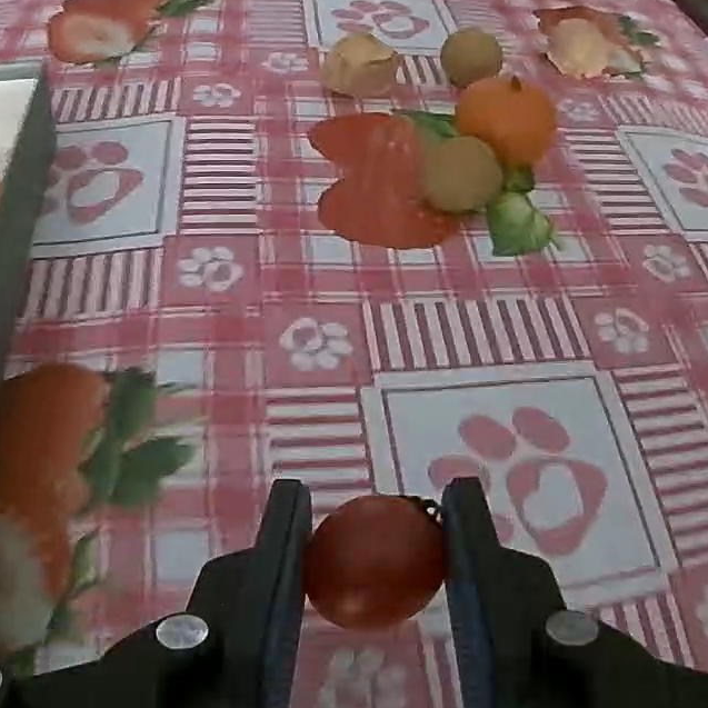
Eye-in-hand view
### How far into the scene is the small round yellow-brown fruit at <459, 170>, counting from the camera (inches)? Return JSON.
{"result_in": 8.6}

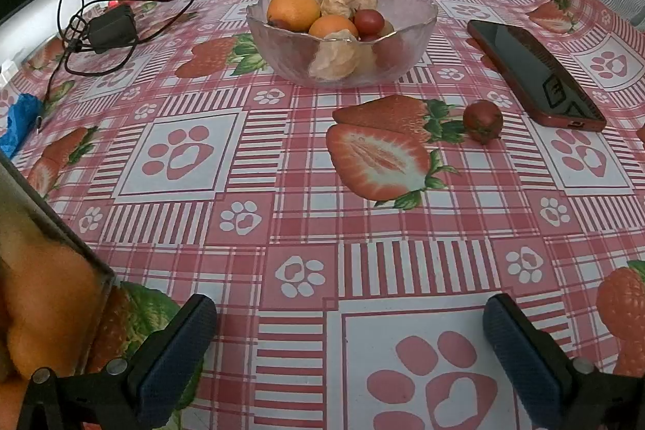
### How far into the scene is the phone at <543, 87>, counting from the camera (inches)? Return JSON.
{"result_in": 7.5}

